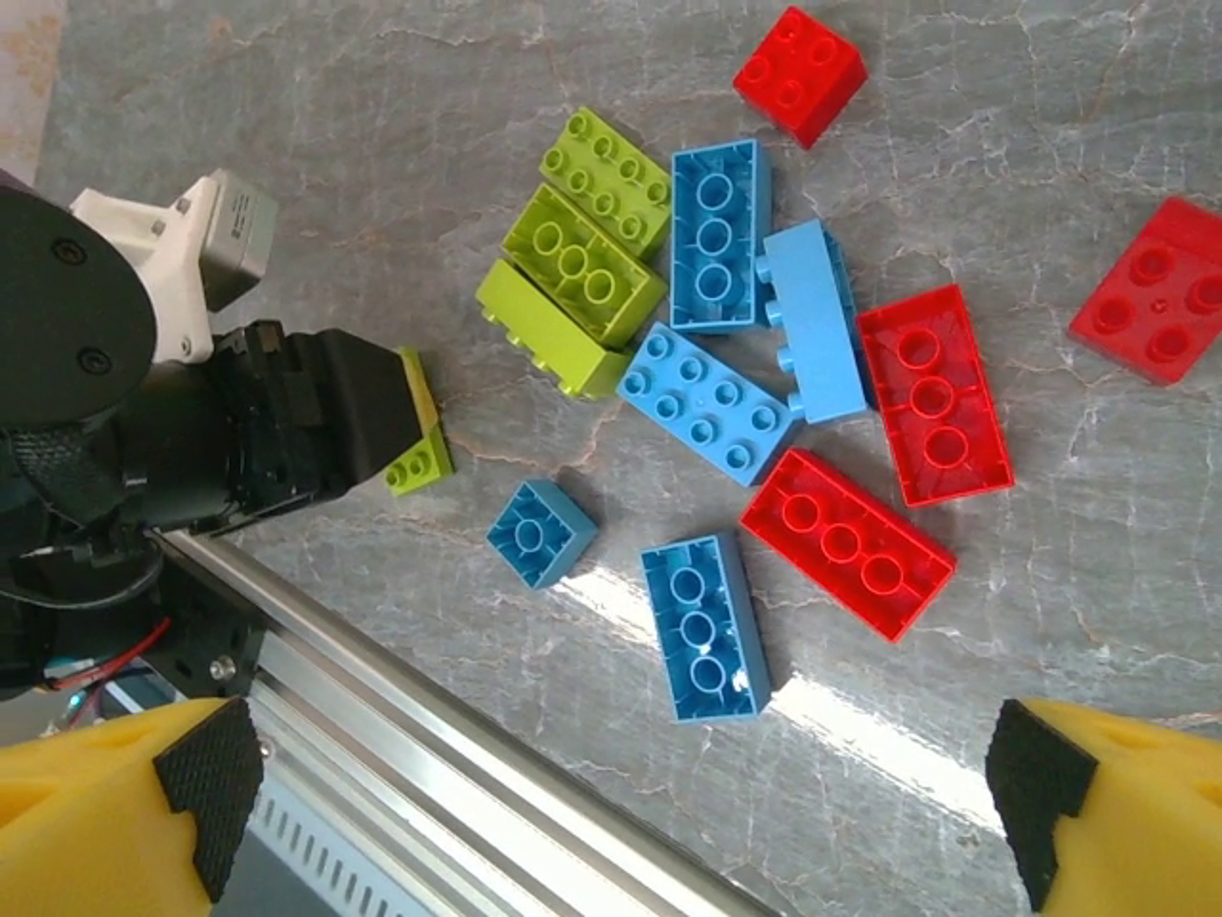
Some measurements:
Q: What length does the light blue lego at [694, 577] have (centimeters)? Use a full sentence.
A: Taking its longest dimension, the light blue lego at [694, 577] measures about 6.4 centimeters.
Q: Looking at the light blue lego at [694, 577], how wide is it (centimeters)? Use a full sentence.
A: Measured across, the light blue lego at [694, 577] comes to 3.5 centimeters.
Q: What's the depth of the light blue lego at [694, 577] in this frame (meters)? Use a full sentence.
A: Looking through the camera, the light blue lego at [694, 577] is about 0.277 meters away.
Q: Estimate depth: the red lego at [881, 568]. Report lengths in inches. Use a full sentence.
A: Along the camera's viewing axis, the red lego at [881, 568] is 9.5 inches out.
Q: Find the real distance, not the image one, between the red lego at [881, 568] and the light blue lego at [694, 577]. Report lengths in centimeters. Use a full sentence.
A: The light blue lego at [694, 577] lies at a distance from the red lego at [881, 568] of about 6.8 centimeters.
